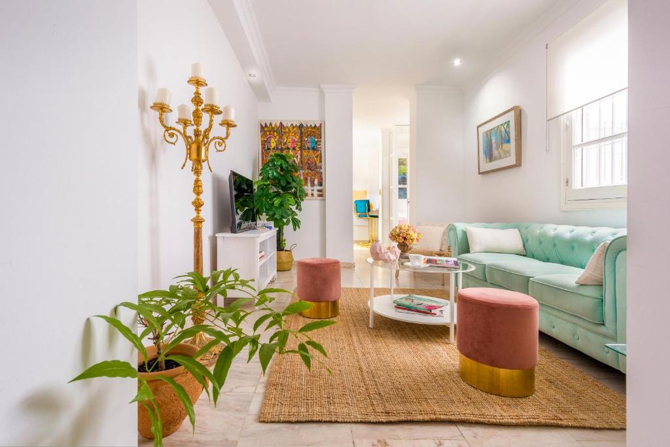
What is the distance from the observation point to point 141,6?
5.03 feet

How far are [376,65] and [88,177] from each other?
432 centimetres

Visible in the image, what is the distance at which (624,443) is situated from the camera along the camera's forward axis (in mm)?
1136

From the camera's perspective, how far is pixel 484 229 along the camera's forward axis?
3.16 m

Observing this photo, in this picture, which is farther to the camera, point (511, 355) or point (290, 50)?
point (290, 50)

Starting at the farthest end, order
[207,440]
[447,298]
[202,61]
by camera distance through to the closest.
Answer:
1. [447,298]
2. [202,61]
3. [207,440]

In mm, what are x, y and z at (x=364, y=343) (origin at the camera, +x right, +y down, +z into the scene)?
(194, 786, 1976)

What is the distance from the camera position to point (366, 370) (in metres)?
1.63

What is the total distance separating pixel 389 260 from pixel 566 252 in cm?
154

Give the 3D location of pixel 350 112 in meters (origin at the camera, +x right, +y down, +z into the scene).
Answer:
(0.25, -1.80, 4.89)

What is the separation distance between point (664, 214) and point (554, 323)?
169cm

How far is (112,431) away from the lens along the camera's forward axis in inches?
23.3

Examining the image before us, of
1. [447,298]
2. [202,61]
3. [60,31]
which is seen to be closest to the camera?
[60,31]

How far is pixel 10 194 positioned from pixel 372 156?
876cm

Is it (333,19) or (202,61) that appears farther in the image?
(333,19)

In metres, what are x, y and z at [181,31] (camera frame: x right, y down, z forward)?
(-1.04, -1.29, 2.04)

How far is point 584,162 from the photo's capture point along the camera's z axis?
278 centimetres

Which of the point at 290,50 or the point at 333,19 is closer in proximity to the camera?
the point at 333,19

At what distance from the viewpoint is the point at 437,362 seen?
173 centimetres

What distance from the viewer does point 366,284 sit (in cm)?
372

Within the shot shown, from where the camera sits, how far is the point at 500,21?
10.6ft

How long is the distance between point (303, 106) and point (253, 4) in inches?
80.8

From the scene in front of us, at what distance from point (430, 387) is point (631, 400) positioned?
987 millimetres
